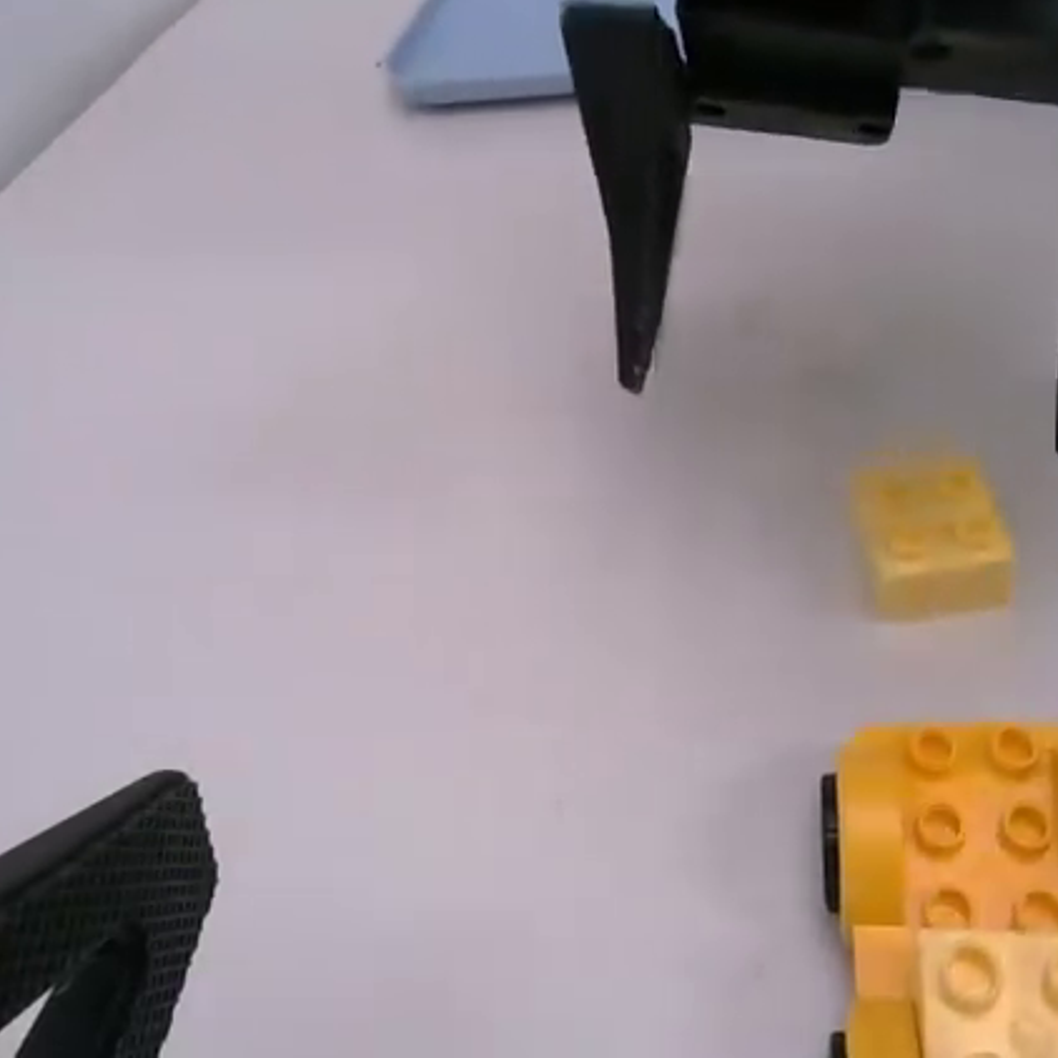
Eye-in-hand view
What's the minimum gripper opening that fits around the yellow square plastic brick? 34 millimetres
